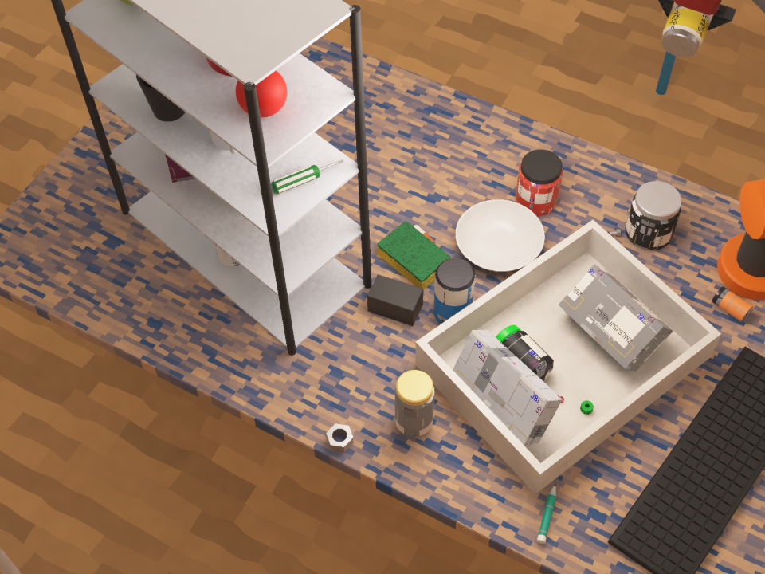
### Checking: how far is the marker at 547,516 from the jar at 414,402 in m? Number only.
0.27

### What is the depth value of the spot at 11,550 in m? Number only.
2.43

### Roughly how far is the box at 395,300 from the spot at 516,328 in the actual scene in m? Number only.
0.21

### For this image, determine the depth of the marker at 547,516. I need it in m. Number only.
1.75

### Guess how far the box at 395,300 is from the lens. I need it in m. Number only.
1.93

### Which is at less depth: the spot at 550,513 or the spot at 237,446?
spot at 550,513

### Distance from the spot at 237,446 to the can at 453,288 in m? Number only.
0.90

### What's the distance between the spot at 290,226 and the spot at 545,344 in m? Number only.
0.52

